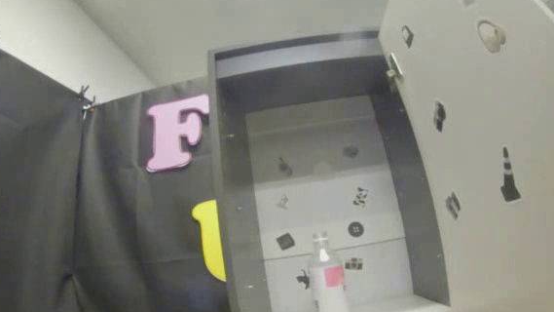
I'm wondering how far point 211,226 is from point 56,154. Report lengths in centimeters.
It's about 71.1 centimeters.
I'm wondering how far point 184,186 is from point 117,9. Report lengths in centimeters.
It's about 182.1 centimeters.
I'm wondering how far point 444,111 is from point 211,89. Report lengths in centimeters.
It's about 39.9 centimeters.
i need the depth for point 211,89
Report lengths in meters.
0.564 meters, roughly.
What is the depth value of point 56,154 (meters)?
About 0.995 meters from the camera.
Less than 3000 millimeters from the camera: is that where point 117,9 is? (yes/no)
yes
